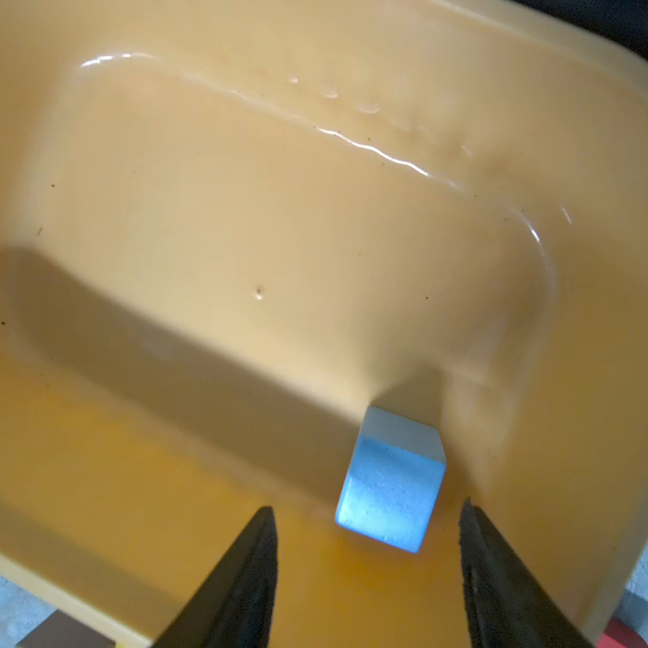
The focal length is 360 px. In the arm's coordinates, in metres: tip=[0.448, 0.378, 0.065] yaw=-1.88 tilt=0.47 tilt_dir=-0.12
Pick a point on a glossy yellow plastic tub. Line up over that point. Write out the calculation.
Glossy yellow plastic tub: pixel (195, 225)
Spot straight below the gripper: (368, 491)
Gap right in the image ≈ -0.075 m
Gap up in the image ≈ 0.086 m
Image right, in the arm's axes = (cos(yaw), sin(yaw)) = (cos(-1.88), sin(-1.88)) = (-0.304, -0.953)
Image up, in the arm's axes = (-sin(yaw), cos(yaw)) = (0.953, -0.304)
Move = gap right * image right + gap up * image up = -0.075 * (-0.304, -0.953) + 0.086 * (0.953, -0.304) = (0.105, 0.045) m
New position = tip + move = (0.448, 0.378) + (0.105, 0.045) = (0.553, 0.423) m
Distance to move = sqrt(0.105^2 + 0.045^2) = 0.114 m
Lined up already (within 0.02 m)? 0.114 >= 0.02, so no
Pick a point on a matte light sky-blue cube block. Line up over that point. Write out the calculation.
Matte light sky-blue cube block: pixel (396, 471)
Spot straight below the gripper: (368, 491)
Gap right in the image ≈ 0.009 m
Gap up in the image ≈ 0.007 m
Image right, in the arm's axes = (cos(yaw), sin(yaw)) = (cos(-1.88), sin(-1.88)) = (-0.304, -0.953)
Image up, in the arm's axes = (-sin(yaw), cos(yaw)) = (0.953, -0.304)
Move = gap right * image right + gap up * image up = 0.009 * (-0.304, -0.953) + 0.007 * (0.953, -0.304) = (0.004, -0.011) m
New position = tip + move = (0.448, 0.378) + (0.004, -0.011) = (0.452, 0.367) m
Distance to move = sqrt(0.004^2 + (-0.011)^2) = 0.012 m
Lined up already (within 0.02 m)? 0.012 < 0.02, so yes
